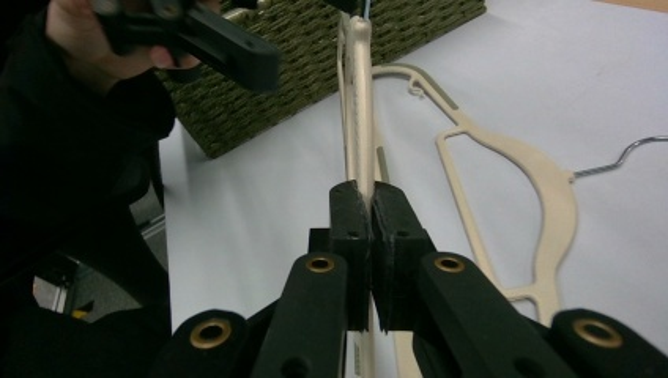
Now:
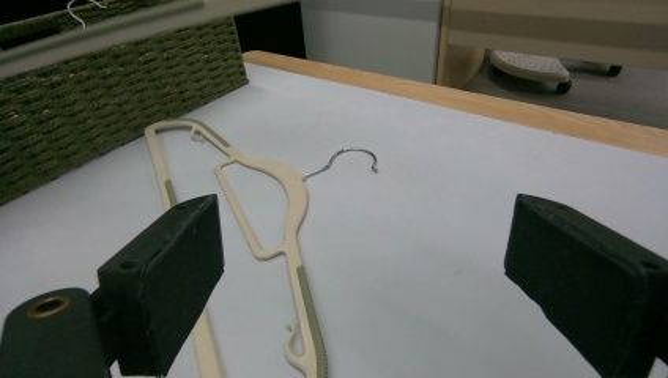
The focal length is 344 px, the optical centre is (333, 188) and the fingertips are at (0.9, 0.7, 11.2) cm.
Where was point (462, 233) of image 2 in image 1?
out of view
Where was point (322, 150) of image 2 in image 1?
[605, 132]
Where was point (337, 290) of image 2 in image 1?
out of view
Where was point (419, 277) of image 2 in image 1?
out of view
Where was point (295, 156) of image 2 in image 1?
[557, 138]
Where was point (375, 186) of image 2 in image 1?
out of view
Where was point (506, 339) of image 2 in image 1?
out of view
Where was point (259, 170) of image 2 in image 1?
[498, 153]
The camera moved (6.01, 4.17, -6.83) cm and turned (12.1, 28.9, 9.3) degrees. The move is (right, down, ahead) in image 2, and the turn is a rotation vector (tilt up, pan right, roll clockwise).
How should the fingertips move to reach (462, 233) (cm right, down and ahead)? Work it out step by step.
Same point in image 1: out of view, so can't triangulate
Depth ≈ 26.9 cm
Right of the camera = (x - centre x) × depth / focal length = (462 - 333) × 26.9 / 344 = 10.1 cm
Down from the camera = (y - centre y) × depth / focal length = (233 - 188) × 26.9 / 344 = 3.5 cm
From the fingertips = (right, down, depth) - fingertips = (10.1, 3.5, 26.9) - (0.9, 0.7, 11.2) = (9.2, 2.8, 15.7) cm
Between the fingers? no
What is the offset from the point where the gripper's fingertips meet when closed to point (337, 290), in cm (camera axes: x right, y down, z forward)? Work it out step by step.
Same point in image 1: out of view, so can't triangulate
Depth ≈ 24.1 cm
Right of the camera = (x - centre x) × depth / focal length = (337 - 333) × 24.1 / 344 = 0.3 cm
Down from the camera = (y - centre y) × depth / focal length = (290 - 188) × 24.1 / 344 = 7.1 cm
From the fingertips = (right, down, depth) - fingertips = (0.3, 7.1, 24.1) - (0.9, 0.7, 11.2) = (-0.6, 6.4, 12.9) cm
Between the fingers? no
